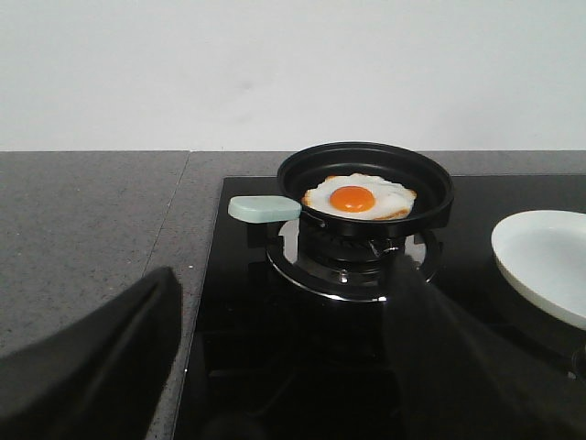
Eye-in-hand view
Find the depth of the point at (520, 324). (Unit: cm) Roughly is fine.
38 centimetres.
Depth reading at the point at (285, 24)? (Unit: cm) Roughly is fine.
61 centimetres.
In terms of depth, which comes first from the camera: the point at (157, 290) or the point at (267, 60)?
The point at (157, 290).
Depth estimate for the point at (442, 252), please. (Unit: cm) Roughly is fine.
47 centimetres.
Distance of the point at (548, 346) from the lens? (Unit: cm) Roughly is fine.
36 centimetres.
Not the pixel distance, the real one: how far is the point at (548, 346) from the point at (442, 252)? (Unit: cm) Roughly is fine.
14 centimetres.
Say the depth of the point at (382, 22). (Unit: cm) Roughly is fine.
62 centimetres.
